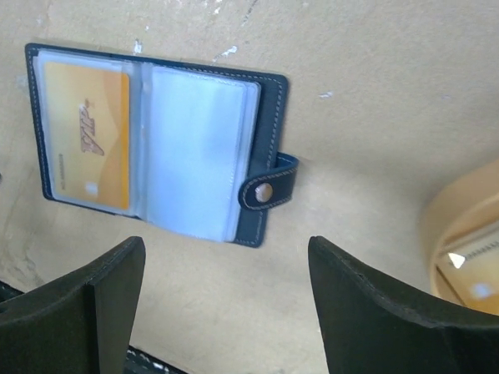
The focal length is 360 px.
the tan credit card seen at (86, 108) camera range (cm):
21.9
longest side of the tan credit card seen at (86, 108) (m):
0.085
